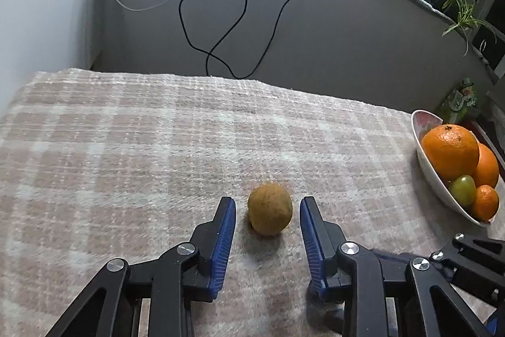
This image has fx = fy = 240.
For the small brown fruit at column 269, row 203, the width is 25 mm.
The distance separating the small brown fruit at column 269, row 203 and the white bowl at column 423, row 121 is roughly 258 mm.
Along the camera's viewing axis, the green fruit at column 461, row 188 is 175 mm out.
